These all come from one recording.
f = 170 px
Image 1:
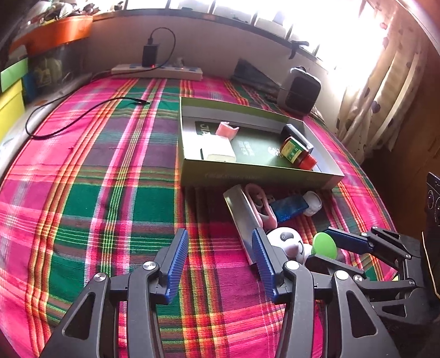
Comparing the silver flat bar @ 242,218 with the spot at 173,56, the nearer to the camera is the silver flat bar @ 242,218.
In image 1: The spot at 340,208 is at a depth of 220 mm.
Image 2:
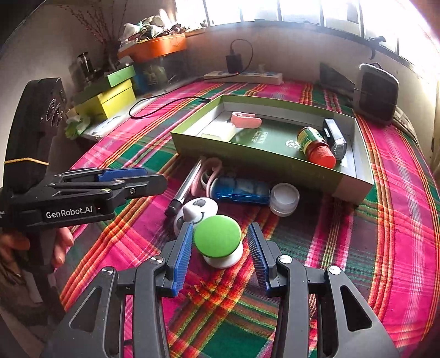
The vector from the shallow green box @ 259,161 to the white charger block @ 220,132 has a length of 74 mm.
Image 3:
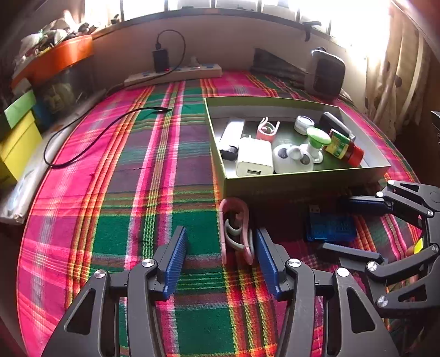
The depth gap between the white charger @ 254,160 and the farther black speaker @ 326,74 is 146 mm.
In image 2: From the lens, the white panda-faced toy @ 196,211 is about 137 mm away.
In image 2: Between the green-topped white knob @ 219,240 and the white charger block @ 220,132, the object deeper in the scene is the white charger block.
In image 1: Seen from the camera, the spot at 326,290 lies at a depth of 58 mm.
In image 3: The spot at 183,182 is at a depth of 157 mm.
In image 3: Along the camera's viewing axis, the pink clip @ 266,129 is 194 mm out.
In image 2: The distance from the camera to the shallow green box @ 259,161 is 167 mm.
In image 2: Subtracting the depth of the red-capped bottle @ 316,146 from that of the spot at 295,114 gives 78 mm.
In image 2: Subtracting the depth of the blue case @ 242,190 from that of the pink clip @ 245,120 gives 69 mm.
